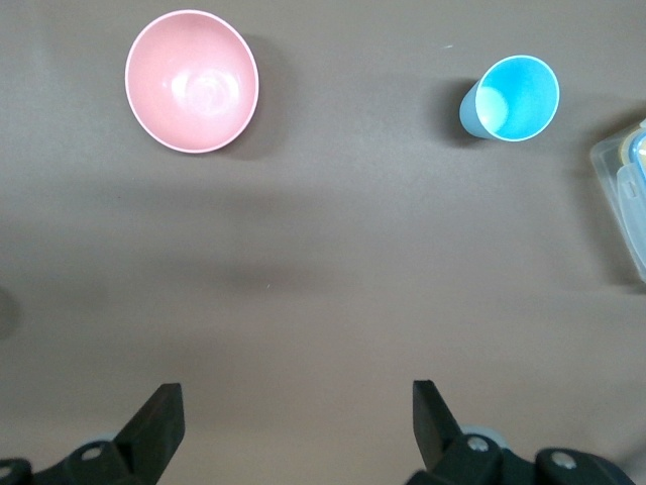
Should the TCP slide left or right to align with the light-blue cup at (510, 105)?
Right
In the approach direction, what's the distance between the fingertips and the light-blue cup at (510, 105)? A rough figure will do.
28 centimetres
